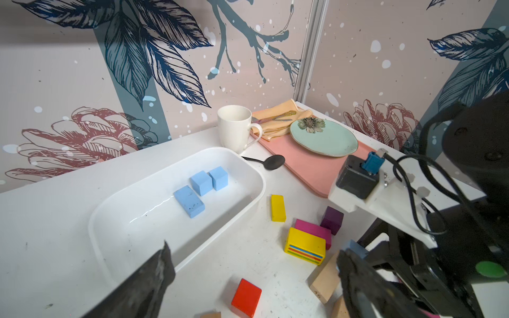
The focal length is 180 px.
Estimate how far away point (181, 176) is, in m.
0.35
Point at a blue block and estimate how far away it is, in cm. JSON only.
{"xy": [186, 197], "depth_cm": 33.7}
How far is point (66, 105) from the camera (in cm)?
35.7
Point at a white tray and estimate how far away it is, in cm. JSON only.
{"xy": [140, 217], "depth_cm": 31.2}
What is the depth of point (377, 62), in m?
0.57
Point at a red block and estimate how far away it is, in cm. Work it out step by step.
Pixel: (244, 303)
Opposite edges: (234, 294), (257, 304)
Apparent size = √((257 - 234)² + (304 - 294)²) = 25 px
Physical size ≈ 2.9 cm
Depth = focal length · physical size / apparent size = 180 · 2.9 / 25 = 20.9 cm
